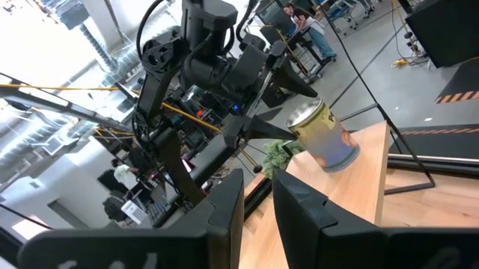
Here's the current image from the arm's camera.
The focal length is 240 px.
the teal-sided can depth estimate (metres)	0.35
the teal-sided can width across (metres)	0.06
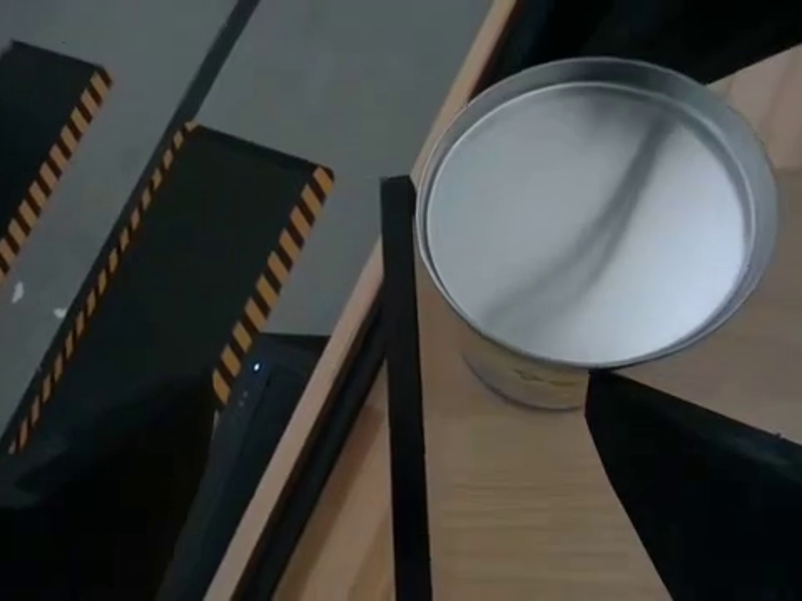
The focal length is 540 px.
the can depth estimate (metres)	0.11
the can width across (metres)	0.07
